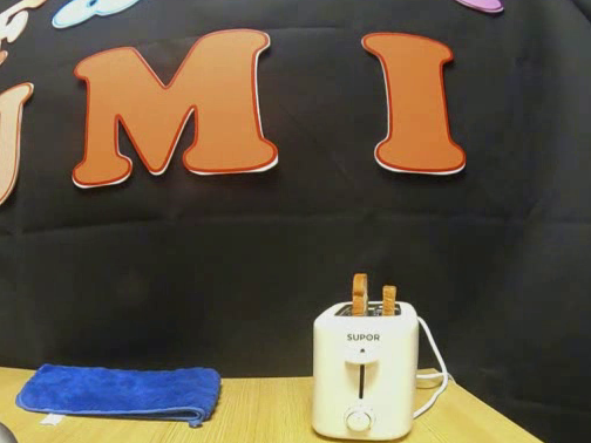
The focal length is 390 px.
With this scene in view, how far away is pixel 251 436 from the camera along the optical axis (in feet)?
1.251

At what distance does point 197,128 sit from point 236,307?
34.7 cm

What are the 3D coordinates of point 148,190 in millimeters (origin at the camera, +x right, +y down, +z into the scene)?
(-244, -68, 596)

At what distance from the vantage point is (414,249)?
582 millimetres

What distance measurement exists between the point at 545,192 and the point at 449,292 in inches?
10.88

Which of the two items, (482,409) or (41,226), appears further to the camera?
(41,226)

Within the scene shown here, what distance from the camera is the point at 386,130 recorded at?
58.2 centimetres

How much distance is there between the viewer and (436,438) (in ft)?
1.126

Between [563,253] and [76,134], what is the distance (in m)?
0.917

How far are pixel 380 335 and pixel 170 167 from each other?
446mm

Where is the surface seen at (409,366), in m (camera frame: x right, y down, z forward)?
(0.128, 0.168, 0.359)

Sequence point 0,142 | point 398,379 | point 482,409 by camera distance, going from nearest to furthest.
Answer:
point 398,379 < point 482,409 < point 0,142

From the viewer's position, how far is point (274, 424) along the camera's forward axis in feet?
1.367

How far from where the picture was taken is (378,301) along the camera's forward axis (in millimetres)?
586

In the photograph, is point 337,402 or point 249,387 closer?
point 337,402

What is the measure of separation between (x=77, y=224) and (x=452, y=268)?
655 millimetres

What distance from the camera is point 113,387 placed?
489 mm

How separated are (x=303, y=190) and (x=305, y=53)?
28.1 cm

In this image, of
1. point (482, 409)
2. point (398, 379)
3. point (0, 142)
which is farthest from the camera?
point (0, 142)

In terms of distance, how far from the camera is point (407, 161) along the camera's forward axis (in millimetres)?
577

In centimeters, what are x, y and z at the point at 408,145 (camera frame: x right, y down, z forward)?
(18.2, -14.4, 57.5)

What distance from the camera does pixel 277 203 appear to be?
591mm
